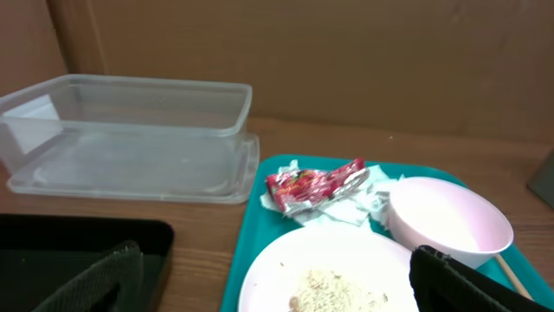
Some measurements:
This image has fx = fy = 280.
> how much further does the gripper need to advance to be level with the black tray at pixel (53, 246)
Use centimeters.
approximately 14.4 cm
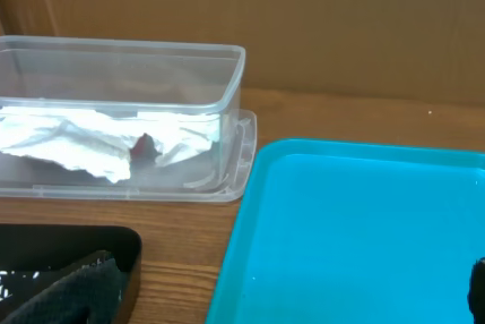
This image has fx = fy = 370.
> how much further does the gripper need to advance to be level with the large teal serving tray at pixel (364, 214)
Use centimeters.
approximately 22.0 cm
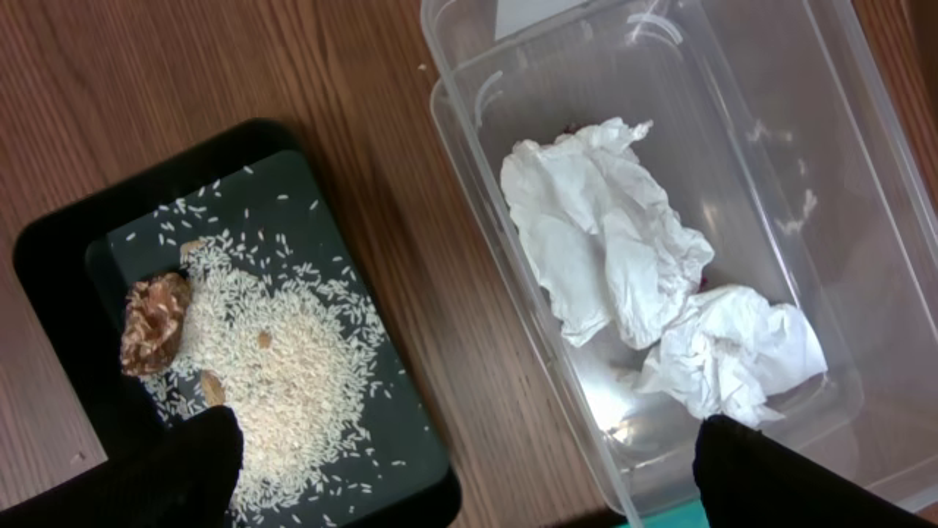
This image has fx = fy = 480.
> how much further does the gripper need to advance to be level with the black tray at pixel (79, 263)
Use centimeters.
approximately 20.7 cm
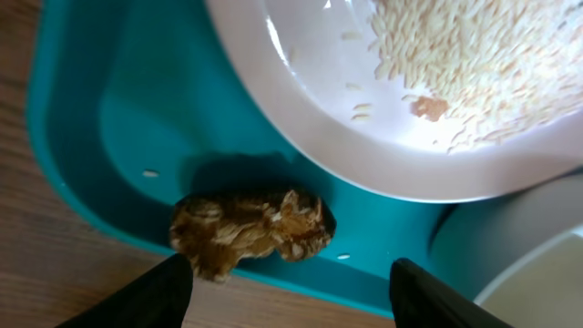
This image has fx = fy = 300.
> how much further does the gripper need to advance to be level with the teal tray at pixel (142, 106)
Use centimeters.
approximately 3.6 cm
